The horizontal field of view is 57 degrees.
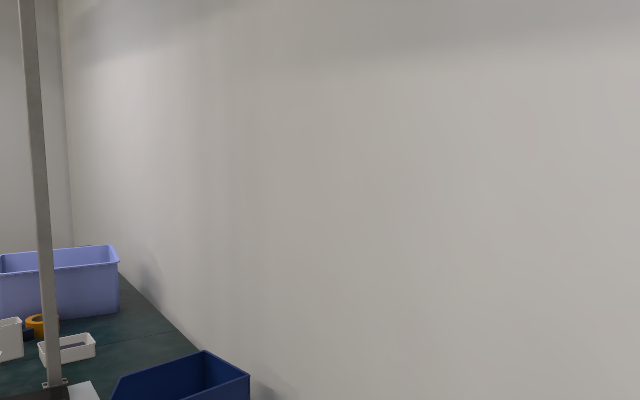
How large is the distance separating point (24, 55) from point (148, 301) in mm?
863

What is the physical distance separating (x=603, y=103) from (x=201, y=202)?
1010 mm

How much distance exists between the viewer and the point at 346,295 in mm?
886

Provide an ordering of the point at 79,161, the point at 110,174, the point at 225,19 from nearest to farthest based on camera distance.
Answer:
the point at 225,19
the point at 110,174
the point at 79,161

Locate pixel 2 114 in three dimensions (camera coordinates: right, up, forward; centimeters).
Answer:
(-145.4, 39.1, 272.3)

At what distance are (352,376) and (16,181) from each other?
2.430 meters

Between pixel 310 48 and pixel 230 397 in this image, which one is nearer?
pixel 310 48

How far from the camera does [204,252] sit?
138.7 cm

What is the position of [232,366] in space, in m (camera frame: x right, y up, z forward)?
(-0.158, -0.301, 1.075)

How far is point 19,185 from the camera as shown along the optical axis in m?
2.800

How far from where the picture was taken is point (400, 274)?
77.2 centimetres

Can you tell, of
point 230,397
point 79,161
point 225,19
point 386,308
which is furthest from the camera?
point 79,161

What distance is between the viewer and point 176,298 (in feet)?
5.253

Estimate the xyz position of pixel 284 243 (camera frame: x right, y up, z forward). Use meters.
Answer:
(-0.062, -0.076, 1.041)

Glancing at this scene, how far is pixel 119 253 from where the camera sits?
2.132m

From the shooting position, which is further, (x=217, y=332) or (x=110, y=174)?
(x=110, y=174)

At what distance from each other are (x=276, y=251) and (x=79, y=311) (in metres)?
0.823

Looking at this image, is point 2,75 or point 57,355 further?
point 2,75

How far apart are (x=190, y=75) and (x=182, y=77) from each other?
56 millimetres

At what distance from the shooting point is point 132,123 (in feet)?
6.010

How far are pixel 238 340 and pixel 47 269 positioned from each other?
412mm

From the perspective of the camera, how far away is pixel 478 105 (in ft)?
2.081

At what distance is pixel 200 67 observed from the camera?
130.9 cm
